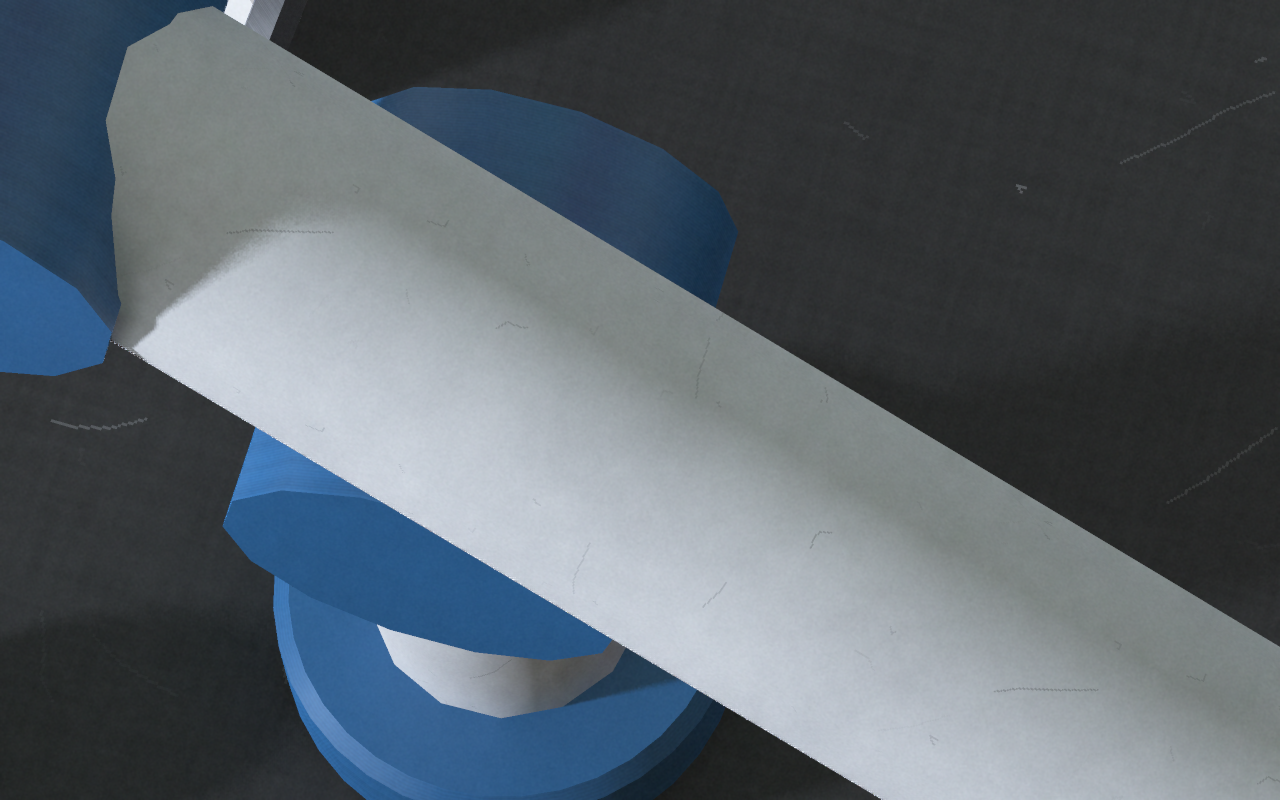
estimated depth of the spot at (x=457, y=648): 106.6 cm.
estimated depth of the spot at (x=467, y=787): 110.3 cm.
estimated depth of the spot at (x=790, y=348): 118.0 cm.
estimated depth of the spot at (x=462, y=125): 96.9 cm.
estimated depth of the spot at (x=263, y=774): 114.1 cm.
